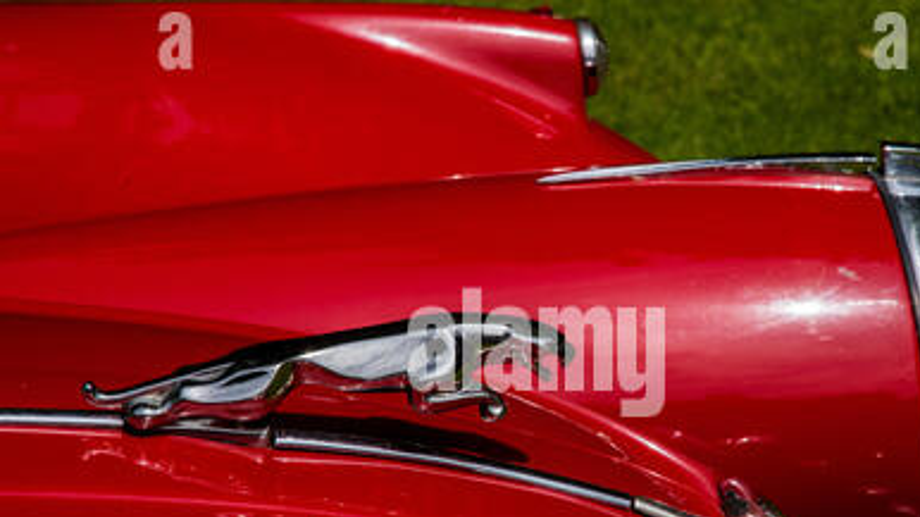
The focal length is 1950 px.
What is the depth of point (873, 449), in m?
0.90
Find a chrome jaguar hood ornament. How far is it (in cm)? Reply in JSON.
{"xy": [346, 368], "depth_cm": 79.0}
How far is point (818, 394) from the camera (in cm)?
89.2
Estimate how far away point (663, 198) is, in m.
0.94
